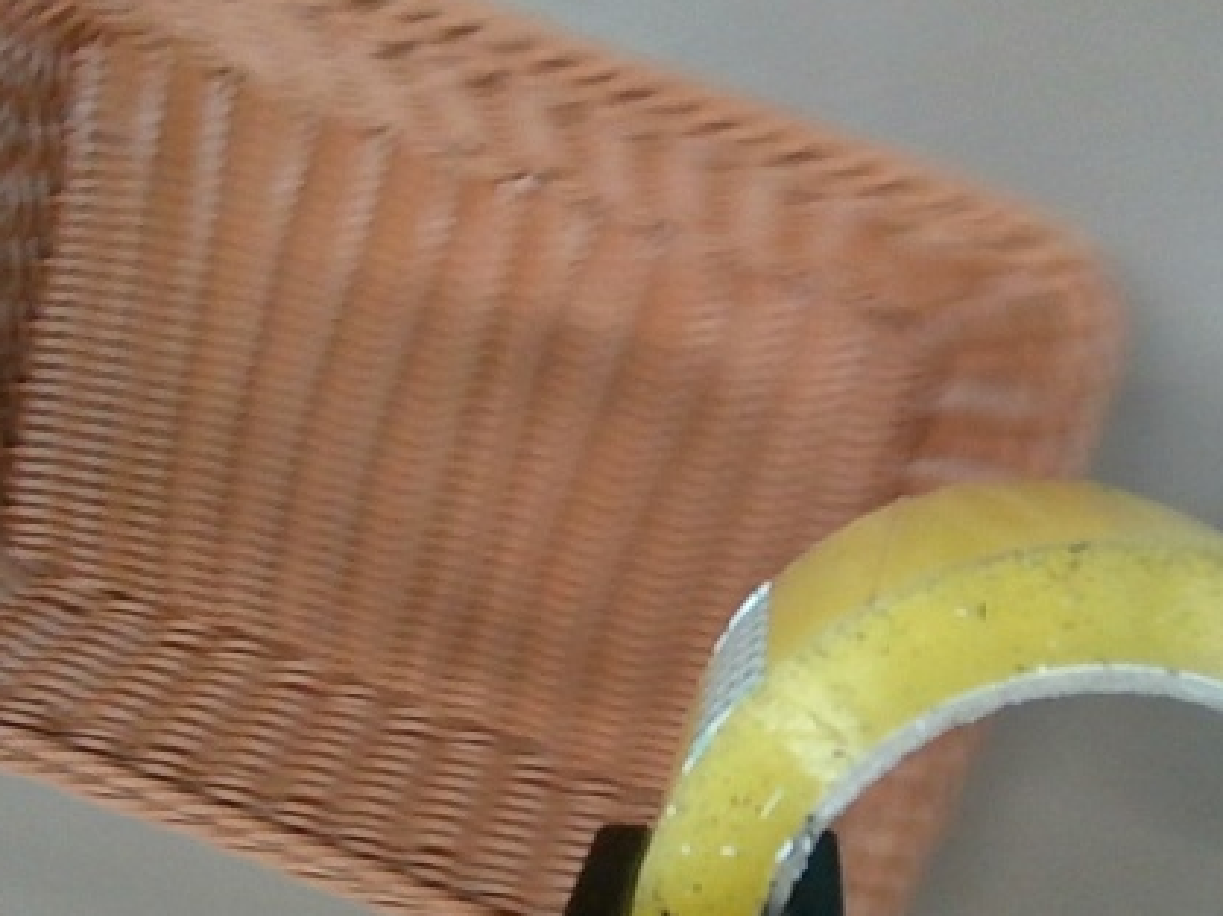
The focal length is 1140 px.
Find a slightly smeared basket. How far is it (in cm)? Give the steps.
Pixel: (355, 364)
Opposite edges: (212, 839), (514, 17)
Span in pixels = sqrt((514 - 212)^2 + (839 - 17)^2) = 876 px
Physical span ≈ 24.5 cm
Distance = focal length * physical span / span in pixels = 1140 * 24.5 / 876 = 31.9 cm
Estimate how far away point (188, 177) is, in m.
0.34
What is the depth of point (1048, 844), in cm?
37.5
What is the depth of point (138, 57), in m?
0.33
